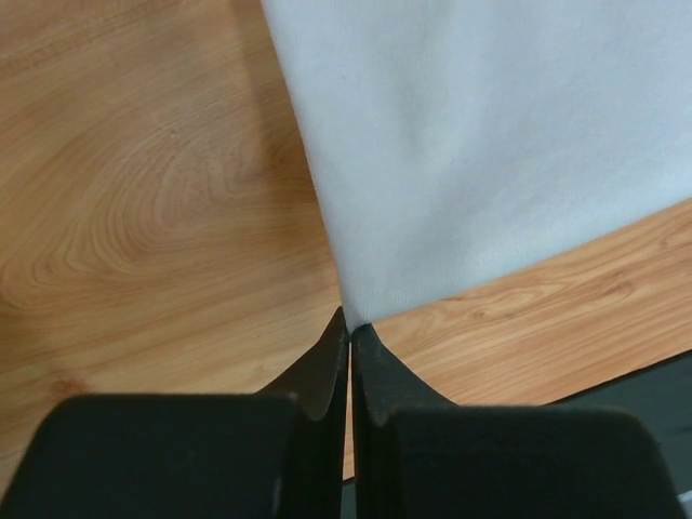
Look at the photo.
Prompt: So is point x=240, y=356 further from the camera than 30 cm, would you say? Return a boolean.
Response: false

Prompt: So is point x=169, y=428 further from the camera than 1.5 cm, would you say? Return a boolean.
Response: true

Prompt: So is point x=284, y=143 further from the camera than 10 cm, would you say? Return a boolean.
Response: true

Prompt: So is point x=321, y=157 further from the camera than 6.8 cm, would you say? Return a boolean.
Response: true

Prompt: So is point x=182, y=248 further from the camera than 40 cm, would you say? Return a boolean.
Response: false

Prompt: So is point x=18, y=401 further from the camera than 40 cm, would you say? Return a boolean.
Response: false

